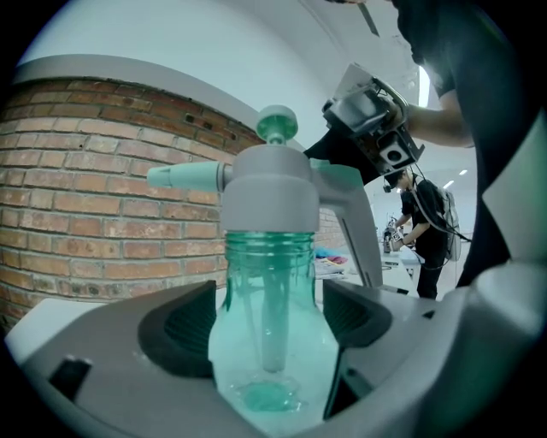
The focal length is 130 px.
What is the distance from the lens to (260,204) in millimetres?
66

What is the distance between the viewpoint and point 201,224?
396mm

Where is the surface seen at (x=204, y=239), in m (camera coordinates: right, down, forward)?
(-0.230, 0.069, 0.401)

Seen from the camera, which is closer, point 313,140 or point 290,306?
point 290,306

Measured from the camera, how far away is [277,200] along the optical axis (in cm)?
6.6

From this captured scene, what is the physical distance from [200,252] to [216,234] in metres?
0.083

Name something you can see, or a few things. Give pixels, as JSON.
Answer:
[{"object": "person", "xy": [423, 227]}, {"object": "clear green spray bottle", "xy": [274, 342]}]

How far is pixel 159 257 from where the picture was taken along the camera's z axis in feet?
0.961

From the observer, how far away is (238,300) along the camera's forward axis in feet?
0.198

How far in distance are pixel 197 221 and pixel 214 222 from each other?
64mm

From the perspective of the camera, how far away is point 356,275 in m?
0.516

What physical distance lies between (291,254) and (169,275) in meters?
0.430

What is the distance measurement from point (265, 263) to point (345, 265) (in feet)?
2.543

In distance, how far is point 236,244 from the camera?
0.209 ft

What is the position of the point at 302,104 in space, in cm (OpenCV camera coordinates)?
(21.2, -81.8, 72.7)

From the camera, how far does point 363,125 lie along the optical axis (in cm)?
6.4

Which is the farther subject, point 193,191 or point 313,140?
point 313,140

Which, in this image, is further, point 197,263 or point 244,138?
point 244,138
